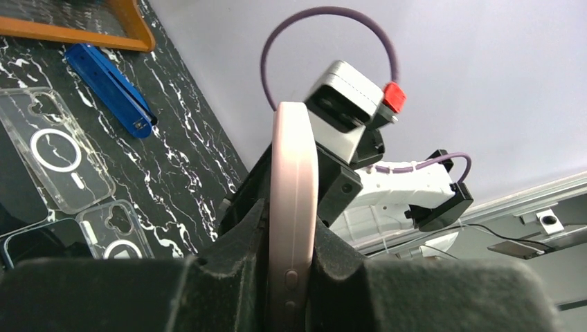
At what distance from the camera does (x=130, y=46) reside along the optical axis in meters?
0.521

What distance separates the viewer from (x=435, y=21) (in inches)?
25.57

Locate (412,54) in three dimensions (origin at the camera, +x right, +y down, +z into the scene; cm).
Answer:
(28.6, -26.3, 68.2)

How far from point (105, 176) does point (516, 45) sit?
828 mm

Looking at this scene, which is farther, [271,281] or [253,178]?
[253,178]

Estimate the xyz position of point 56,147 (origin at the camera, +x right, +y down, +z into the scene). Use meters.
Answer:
(-0.276, -0.025, 0.352)

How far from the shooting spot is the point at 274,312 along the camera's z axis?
88 mm

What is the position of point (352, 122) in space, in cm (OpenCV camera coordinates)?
(4.6, -3.3, 21.5)

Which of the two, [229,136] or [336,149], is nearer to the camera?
[336,149]

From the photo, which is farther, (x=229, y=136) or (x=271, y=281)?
(x=229, y=136)

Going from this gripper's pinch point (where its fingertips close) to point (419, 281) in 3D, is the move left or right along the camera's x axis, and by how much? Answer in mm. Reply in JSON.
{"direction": "right", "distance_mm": 17}

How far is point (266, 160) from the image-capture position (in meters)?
0.217

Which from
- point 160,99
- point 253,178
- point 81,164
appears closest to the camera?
point 253,178

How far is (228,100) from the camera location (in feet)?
2.580

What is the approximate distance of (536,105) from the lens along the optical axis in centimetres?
68.1

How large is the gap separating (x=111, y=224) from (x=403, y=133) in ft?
2.154

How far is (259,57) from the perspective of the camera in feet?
2.412

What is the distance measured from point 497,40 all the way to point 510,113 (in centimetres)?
17.3

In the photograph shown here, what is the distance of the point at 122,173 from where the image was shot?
426mm

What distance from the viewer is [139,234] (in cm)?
41.0

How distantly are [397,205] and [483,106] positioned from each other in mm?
405

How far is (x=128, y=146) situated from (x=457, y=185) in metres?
0.499

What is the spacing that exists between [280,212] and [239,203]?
0.508 feet

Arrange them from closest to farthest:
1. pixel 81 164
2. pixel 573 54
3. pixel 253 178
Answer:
pixel 253 178
pixel 81 164
pixel 573 54

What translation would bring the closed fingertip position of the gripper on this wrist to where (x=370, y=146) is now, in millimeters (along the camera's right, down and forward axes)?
(84, -40, 148)

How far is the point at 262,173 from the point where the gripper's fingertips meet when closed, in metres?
0.072

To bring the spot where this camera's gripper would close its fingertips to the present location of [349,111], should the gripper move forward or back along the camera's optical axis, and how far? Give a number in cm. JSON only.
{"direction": "forward", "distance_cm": 5.5}
